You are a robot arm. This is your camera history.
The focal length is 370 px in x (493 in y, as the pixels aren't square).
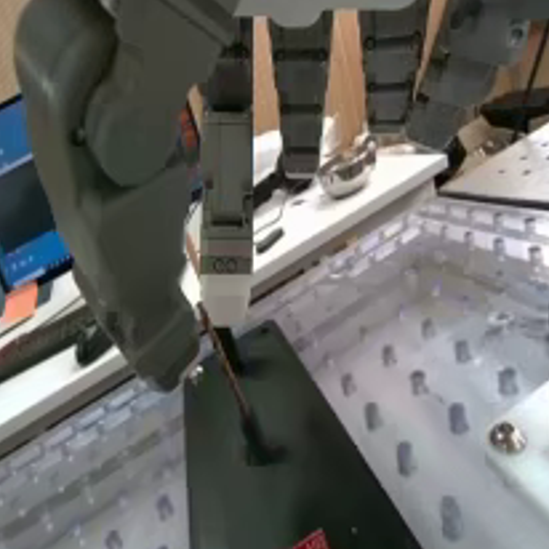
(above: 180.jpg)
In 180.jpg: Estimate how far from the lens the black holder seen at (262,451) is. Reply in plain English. The camera is 15.7cm from the black holder seen at (262,451).
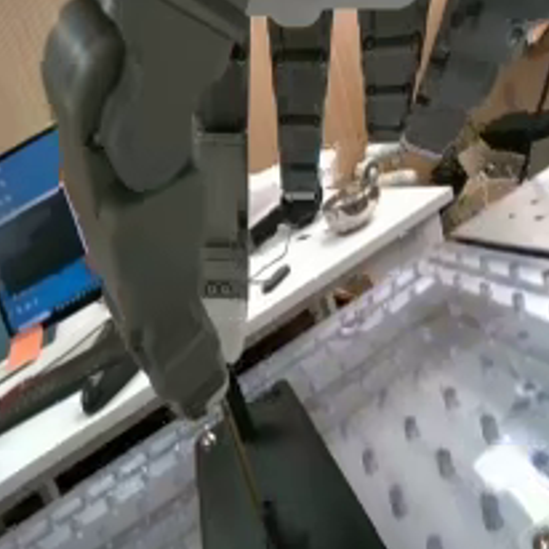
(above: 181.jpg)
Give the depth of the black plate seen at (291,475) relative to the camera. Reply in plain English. I'd say 17.9cm.
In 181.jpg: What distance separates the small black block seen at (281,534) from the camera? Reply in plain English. I'd say 15.2cm.
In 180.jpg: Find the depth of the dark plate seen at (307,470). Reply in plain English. About 14.1cm.
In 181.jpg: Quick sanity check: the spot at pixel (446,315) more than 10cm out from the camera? Yes
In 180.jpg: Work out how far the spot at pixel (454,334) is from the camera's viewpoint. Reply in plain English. I'd say 18.1cm.
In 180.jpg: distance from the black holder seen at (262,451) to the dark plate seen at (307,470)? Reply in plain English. Straight line: 2.4cm.
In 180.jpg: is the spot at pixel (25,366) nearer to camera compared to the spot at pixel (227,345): No
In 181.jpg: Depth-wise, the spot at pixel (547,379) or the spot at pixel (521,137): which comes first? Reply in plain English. I'd say the spot at pixel (547,379).
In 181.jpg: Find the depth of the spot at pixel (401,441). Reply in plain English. The camera is 17.7cm from the spot at pixel (401,441).
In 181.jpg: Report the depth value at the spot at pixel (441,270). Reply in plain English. 29.3cm, roughly.
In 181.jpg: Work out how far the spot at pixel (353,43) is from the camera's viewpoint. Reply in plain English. I'd say 258.8cm.
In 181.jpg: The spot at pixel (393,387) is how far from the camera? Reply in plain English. 21.1cm, roughly.
